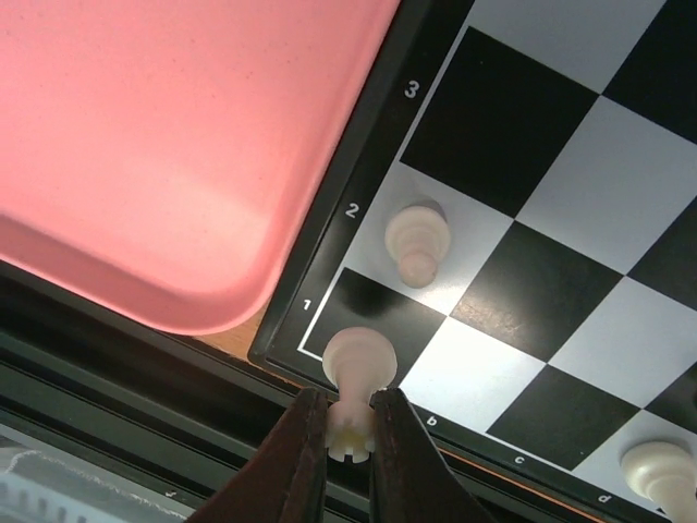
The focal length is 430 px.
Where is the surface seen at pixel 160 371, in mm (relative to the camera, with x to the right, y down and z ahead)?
(-81, 47, 182)

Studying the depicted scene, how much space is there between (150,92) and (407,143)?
0.072m

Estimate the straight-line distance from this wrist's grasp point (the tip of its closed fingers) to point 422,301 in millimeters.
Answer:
36

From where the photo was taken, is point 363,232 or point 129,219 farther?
point 129,219

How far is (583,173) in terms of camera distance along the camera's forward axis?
9.6cm

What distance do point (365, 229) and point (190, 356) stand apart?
11.8 cm

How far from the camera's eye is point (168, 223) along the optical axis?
5.19 inches

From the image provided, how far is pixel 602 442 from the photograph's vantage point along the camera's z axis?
0.128 meters

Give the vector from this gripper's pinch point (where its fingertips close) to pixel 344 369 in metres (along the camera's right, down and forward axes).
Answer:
(-0.002, -0.009, 0.004)

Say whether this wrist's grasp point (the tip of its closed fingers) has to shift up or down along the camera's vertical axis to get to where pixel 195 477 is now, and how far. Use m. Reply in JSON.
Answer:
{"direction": "down", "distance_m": 0.065}

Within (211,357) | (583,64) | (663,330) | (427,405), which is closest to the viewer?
(583,64)

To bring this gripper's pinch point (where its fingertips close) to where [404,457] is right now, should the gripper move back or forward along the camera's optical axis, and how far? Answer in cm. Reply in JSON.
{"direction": "back", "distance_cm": 3.3}

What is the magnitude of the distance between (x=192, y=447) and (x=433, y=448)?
15.4cm

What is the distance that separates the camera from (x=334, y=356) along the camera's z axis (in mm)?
103

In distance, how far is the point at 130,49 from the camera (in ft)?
0.363

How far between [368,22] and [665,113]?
6.7 centimetres

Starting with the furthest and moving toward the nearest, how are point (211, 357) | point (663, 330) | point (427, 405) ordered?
1. point (211, 357)
2. point (427, 405)
3. point (663, 330)

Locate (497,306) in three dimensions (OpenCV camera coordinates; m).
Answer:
(0.039, 0.012, 0.114)

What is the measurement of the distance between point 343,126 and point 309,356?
0.068m

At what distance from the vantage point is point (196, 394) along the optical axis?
0.182m

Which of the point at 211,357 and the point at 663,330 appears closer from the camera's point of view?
the point at 663,330

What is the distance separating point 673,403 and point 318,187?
115 millimetres

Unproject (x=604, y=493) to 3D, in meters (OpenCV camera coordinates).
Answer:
(0.083, 0.075, 0.137)

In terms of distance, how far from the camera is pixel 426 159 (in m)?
0.100

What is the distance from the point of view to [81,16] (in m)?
0.109

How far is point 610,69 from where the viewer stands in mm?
87

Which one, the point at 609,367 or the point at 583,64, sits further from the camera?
the point at 609,367
